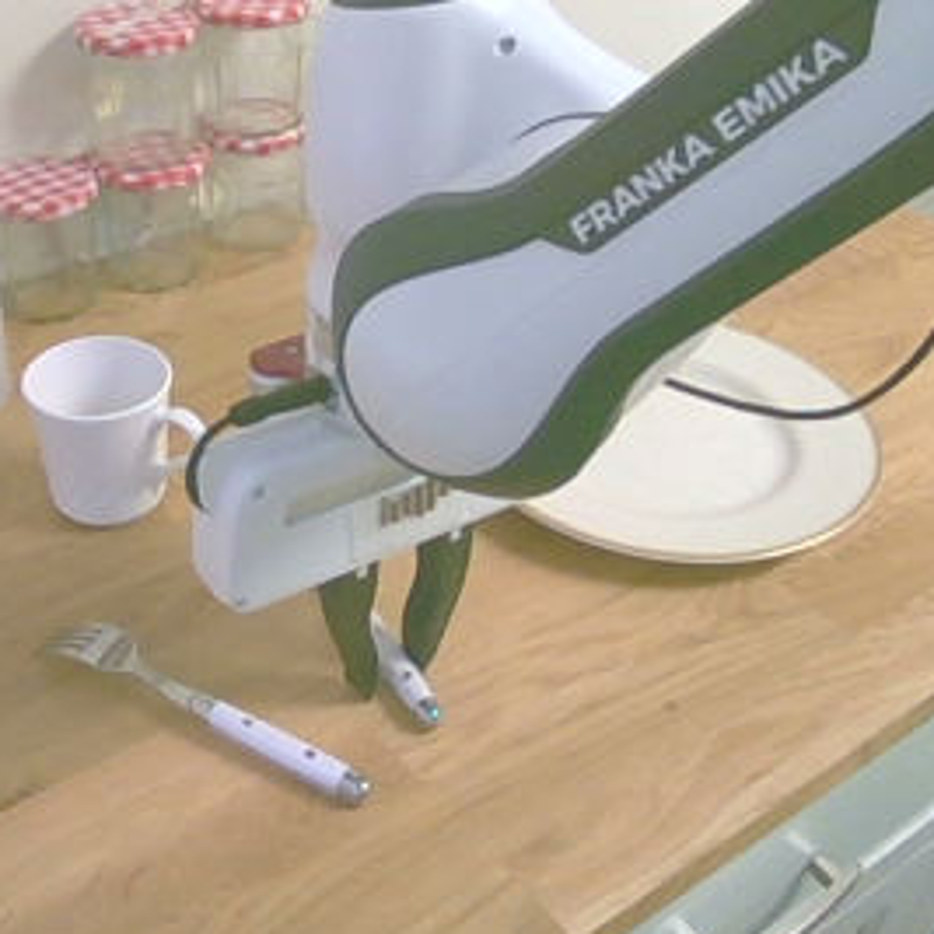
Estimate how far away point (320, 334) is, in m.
0.555
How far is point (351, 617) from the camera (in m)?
0.638
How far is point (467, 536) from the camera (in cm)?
65.0
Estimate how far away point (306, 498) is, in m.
0.577
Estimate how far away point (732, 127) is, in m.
0.341
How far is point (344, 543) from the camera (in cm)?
59.9
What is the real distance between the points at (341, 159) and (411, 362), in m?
0.123
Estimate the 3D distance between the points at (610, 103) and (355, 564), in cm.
24.3
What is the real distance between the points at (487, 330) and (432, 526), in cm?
23.8
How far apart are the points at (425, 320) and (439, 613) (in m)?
0.293
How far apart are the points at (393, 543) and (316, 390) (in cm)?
9.0
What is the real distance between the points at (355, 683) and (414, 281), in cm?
31.3
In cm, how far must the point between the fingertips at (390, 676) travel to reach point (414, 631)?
2.6
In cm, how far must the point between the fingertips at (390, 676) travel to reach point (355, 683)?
2.9
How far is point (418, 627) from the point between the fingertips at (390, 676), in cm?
2.9
